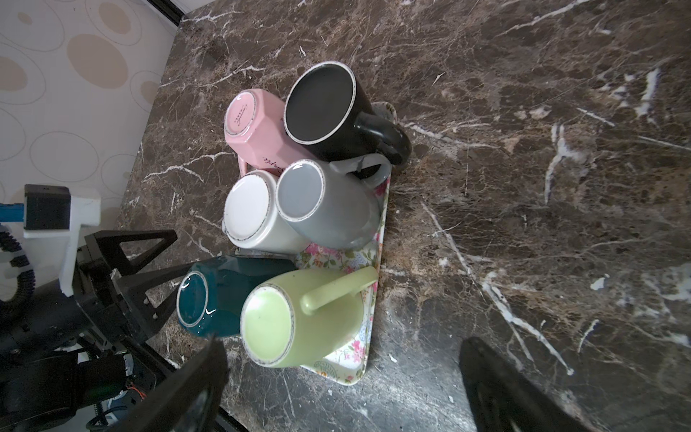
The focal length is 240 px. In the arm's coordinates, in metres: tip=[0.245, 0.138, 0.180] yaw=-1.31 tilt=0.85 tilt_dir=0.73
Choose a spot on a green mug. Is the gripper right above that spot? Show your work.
Green mug: at (301, 317)
Spot straight below the gripper: (421, 310)
Offset right in the image: about -0.070 m
Offset up in the image: about 0.002 m
Image right, in the arm's axes = (cos(yaw), sin(yaw)) = (cos(-1.31), sin(-1.31)) = (0.258, -0.966)
Image up, in the arm's axes = (-sin(yaw), cos(yaw)) = (0.966, 0.258)
Move = offset right * image right + offset up * image up = -0.070 * (0.258, -0.966) + 0.002 * (0.966, 0.258) = (-0.016, 0.068) m
Goal = tip + move = (0.245, 0.138) + (-0.016, 0.068) = (0.229, 0.206) m
Length of the move = sqrt((-0.016)^2 + 0.068^2) = 0.070 m
Lined up (within 0.02 m)? 0.070 >= 0.02, so no
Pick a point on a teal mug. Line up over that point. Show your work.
Teal mug: at (217, 285)
Spot straight below the gripper: (421, 310)
Offset right in the image: about -0.169 m
Offset up in the image: about 0.023 m
Image right, in the arm's axes = (cos(yaw), sin(yaw)) = (cos(-1.31), sin(-1.31)) = (0.258, -0.966)
Image up, in the arm's axes = (-sin(yaw), cos(yaw)) = (0.966, 0.258)
Move = offset right * image right + offset up * image up = -0.169 * (0.258, -0.966) + 0.023 * (0.966, 0.258) = (-0.021, 0.169) m
Goal = tip + move = (0.245, 0.138) + (-0.021, 0.169) = (0.224, 0.307) m
Length of the move = sqrt((-0.021)^2 + 0.169^2) = 0.170 m
Lined up to begin with (within 0.02 m)? 0.170 >= 0.02, so no
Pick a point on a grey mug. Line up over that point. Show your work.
Grey mug: at (327, 203)
Spot straight below the gripper: (421, 310)
Offset right in the image: about -0.049 m
Offset up in the image: about 0.083 m
Image right, in the arm's axes = (cos(yaw), sin(yaw)) = (cos(-1.31), sin(-1.31)) = (0.258, -0.966)
Image up, in the arm's axes = (-sin(yaw), cos(yaw)) = (0.966, 0.258)
Move = offset right * image right + offset up * image up = -0.049 * (0.258, -0.966) + 0.083 * (0.966, 0.258) = (0.068, 0.069) m
Goal = tip + move = (0.245, 0.138) + (0.068, 0.069) = (0.313, 0.207) m
Length of the move = sqrt(0.068^2 + 0.069^2) = 0.097 m
Lined up to begin with (within 0.02 m)? 0.097 >= 0.02, so no
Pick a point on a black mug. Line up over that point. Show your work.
Black mug: at (332, 122)
Spot straight below the gripper: (421, 310)
Offset right in the image: about -0.044 m
Offset up in the image: about 0.152 m
Image right, in the arm's axes = (cos(yaw), sin(yaw)) = (cos(-1.31), sin(-1.31)) = (0.258, -0.966)
Image up, in the arm's axes = (-sin(yaw), cos(yaw)) = (0.966, 0.258)
Move = offset right * image right + offset up * image up = -0.044 * (0.258, -0.966) + 0.152 * (0.966, 0.258) = (0.135, 0.082) m
Goal = tip + move = (0.245, 0.138) + (0.135, 0.082) = (0.380, 0.220) m
Length of the move = sqrt(0.135^2 + 0.082^2) = 0.158 m
Lined up to begin with (within 0.02 m)? 0.158 >= 0.02, so no
